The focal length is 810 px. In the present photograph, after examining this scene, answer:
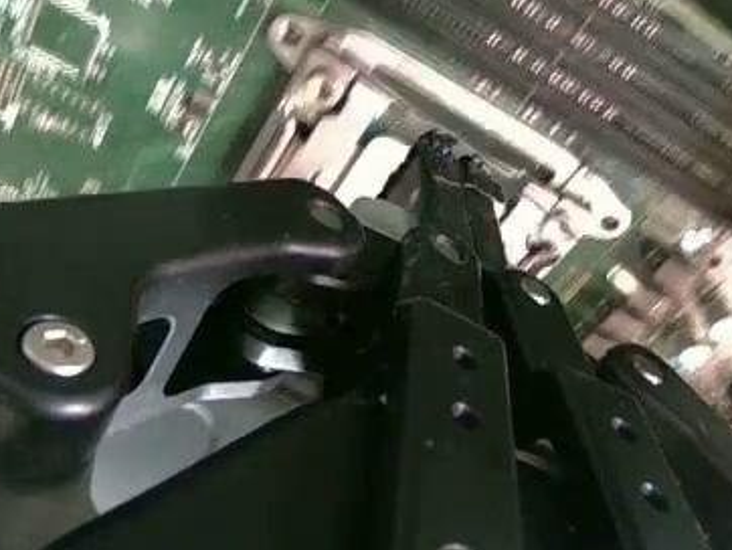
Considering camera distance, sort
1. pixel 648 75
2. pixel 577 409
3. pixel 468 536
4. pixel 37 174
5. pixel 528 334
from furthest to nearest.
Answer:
pixel 37 174
pixel 648 75
pixel 528 334
pixel 577 409
pixel 468 536

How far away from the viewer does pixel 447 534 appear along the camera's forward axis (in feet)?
0.220

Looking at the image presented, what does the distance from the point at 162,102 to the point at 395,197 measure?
0.074 m

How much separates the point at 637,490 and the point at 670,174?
0.131 meters

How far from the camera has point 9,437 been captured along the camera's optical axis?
0.220ft

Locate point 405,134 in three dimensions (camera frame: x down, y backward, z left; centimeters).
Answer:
(-3.3, -19.0, -0.9)

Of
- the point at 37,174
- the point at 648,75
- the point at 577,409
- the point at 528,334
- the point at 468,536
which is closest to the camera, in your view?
the point at 468,536

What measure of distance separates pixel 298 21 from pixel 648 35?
78mm

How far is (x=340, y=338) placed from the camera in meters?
0.113

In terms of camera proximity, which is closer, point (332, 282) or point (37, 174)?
point (332, 282)

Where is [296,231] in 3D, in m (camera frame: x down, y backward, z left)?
(-0.006, -0.106, 0.009)

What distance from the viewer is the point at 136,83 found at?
0.194 metres

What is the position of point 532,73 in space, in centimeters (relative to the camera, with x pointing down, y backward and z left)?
(-4.6, -18.1, -3.8)

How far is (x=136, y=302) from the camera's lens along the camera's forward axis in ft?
0.269

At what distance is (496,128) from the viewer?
19.0 centimetres

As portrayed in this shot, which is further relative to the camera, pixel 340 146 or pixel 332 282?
pixel 340 146

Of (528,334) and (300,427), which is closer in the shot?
(300,427)

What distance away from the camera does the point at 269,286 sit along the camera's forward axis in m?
0.108

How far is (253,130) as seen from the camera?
198 mm

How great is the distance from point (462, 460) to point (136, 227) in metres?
0.044

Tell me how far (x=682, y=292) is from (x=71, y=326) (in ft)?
0.594

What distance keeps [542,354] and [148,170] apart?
13.4cm

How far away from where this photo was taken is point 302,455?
78 mm
